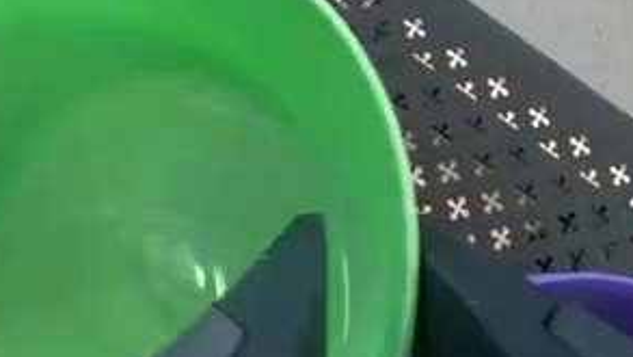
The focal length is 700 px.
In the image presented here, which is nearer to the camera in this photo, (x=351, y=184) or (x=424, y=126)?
(x=351, y=184)

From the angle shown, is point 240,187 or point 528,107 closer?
point 240,187

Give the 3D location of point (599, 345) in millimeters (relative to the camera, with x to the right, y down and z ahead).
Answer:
(27, 16, 67)

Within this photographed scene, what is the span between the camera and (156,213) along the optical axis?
13.9 cm

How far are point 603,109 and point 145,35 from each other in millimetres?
157

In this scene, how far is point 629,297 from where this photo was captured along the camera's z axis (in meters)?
0.157

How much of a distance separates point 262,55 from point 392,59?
97 millimetres

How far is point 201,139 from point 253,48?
0.023 metres

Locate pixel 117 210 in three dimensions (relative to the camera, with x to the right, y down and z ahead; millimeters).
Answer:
(-40, 6, 141)

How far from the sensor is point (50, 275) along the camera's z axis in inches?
5.56

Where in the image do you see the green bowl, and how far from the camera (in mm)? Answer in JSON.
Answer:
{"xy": [57, 180], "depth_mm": 141}

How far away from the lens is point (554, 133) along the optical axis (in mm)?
221

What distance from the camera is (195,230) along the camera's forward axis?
0.452 ft

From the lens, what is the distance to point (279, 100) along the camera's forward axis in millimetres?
129

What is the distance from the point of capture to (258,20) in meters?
0.117

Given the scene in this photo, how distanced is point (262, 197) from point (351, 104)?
3.4 centimetres

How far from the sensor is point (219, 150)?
13.6 centimetres

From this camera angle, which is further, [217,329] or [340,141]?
[340,141]
